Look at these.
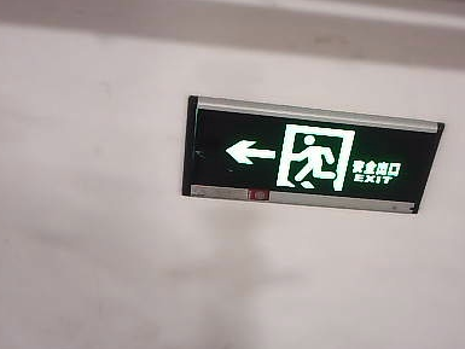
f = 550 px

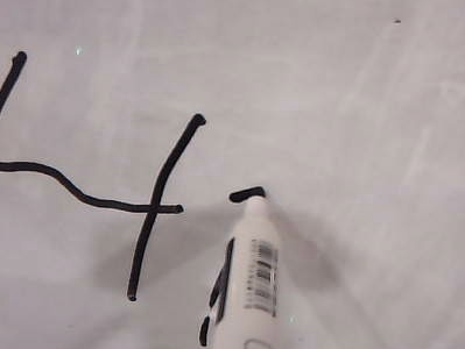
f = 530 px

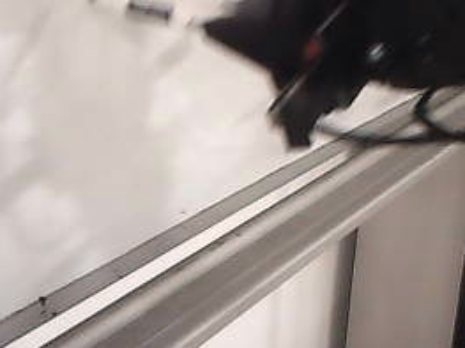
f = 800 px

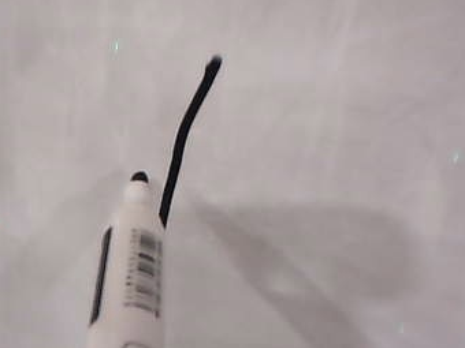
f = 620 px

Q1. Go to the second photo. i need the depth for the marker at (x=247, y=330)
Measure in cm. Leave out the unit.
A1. 10.7

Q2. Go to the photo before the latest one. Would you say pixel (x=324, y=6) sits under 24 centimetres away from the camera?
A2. no

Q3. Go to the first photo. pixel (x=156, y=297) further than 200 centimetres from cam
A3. no

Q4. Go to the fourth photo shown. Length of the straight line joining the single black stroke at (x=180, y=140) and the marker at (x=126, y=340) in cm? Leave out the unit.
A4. 7.6

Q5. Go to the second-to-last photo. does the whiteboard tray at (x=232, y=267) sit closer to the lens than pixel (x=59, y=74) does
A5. no

